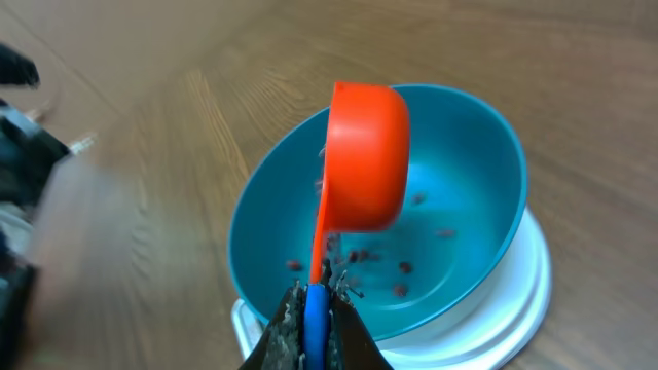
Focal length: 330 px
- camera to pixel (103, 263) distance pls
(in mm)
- 441 mm
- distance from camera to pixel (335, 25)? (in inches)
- 24.2 in
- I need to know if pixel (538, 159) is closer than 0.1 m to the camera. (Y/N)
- N
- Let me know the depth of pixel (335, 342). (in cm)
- 6.6 cm
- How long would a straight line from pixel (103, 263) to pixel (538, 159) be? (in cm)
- 51.4 cm
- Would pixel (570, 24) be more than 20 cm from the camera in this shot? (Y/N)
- Y
